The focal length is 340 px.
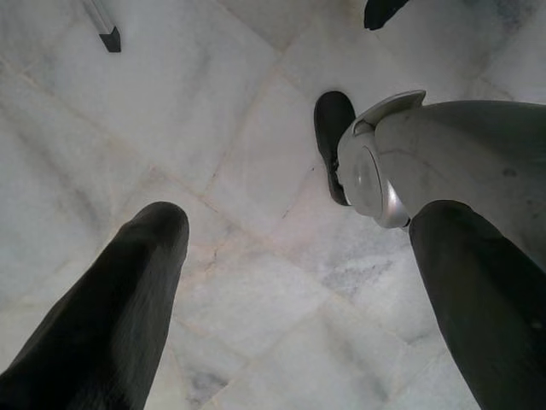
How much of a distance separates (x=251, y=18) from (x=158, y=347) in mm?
555

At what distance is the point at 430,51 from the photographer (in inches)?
20.93

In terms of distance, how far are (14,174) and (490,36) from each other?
84.0cm

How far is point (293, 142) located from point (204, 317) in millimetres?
374

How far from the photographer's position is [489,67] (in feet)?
1.751

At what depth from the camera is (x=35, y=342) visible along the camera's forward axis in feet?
0.179

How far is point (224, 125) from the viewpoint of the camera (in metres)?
0.569

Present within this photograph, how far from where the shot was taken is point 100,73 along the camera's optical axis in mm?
555

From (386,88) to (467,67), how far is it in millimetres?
127

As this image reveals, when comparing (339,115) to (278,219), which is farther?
(278,219)

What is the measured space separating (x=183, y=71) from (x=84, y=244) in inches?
14.64

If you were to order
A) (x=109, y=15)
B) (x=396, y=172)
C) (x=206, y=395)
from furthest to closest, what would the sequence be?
(x=206, y=395), (x=109, y=15), (x=396, y=172)

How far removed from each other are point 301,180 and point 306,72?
0.175 m

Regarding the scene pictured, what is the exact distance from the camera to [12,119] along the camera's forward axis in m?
0.584

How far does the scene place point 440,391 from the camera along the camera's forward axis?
681mm

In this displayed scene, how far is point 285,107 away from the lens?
55.9 centimetres

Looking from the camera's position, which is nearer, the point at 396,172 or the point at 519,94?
the point at 396,172

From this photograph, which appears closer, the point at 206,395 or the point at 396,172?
the point at 396,172

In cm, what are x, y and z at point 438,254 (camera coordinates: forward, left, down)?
(8.7, -4.1, 1.2)

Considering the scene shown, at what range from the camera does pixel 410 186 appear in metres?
0.199

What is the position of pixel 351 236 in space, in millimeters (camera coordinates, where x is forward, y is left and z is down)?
(607, -134, 51)

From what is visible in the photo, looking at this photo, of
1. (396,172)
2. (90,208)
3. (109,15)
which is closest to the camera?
(396,172)

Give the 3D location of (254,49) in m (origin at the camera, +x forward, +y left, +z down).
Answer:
(0.539, 0.034, -0.249)
